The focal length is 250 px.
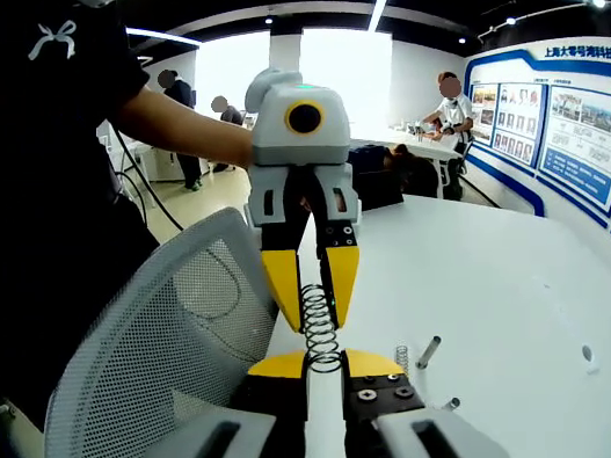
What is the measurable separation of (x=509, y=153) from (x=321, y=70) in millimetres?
3465

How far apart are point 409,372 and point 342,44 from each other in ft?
16.08

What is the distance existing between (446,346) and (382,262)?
21.6 cm

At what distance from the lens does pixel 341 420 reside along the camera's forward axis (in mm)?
206

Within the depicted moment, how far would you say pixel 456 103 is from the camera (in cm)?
201.8

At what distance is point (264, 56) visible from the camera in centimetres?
386.3

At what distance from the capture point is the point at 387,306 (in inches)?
14.21

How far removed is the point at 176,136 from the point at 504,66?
4112 millimetres

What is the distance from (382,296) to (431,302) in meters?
0.09

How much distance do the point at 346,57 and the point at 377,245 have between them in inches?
177.68

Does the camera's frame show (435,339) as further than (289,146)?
Yes

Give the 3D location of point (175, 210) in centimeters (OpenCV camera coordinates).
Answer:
(-147.5, -21.6, 249.6)

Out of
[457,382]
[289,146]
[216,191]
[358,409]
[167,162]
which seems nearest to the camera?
[358,409]

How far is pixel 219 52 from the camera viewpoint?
391.1 cm

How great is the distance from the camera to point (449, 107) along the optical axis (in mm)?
2128

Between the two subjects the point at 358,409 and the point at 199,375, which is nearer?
the point at 358,409

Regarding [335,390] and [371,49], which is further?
[371,49]

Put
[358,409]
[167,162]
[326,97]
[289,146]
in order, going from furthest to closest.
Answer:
[167,162] → [289,146] → [326,97] → [358,409]

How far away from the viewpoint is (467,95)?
3308 millimetres

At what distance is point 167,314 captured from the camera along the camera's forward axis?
235mm

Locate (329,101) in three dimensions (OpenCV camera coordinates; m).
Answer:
(0.016, -0.090, 0.155)

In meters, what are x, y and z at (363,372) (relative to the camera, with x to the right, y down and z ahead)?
(0.022, 0.058, 0.084)

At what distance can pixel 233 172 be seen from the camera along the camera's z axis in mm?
3699
